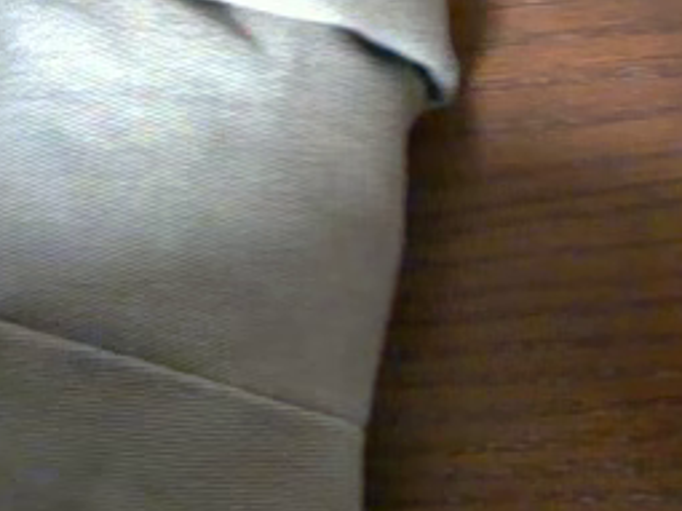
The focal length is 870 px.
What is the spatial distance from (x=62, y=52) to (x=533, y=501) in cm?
7.7

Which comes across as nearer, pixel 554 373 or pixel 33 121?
pixel 33 121

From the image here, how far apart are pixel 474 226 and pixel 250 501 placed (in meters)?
0.047

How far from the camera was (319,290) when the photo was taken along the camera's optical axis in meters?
0.091

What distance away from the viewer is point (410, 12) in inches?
3.62

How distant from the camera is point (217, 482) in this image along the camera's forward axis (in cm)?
8.9

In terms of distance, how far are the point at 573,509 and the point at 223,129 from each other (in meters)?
0.063

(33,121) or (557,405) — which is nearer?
(33,121)

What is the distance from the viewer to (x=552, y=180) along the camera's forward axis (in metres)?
0.112

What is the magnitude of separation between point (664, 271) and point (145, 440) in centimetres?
6.5

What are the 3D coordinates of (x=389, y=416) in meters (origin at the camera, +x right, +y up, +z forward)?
(0.007, -0.021, 0.117)

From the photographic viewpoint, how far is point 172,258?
3.48 inches

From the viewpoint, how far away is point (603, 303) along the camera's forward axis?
10.9cm

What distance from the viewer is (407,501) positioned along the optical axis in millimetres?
115

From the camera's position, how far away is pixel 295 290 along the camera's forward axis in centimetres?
9.0

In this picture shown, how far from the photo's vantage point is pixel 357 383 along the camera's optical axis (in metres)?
0.093

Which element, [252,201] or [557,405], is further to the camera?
[557,405]

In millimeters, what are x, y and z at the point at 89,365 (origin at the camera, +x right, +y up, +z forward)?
(-24, -11, 87)

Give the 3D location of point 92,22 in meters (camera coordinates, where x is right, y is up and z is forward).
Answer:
(-0.026, 0.024, 0.090)

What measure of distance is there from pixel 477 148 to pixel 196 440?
5.4cm
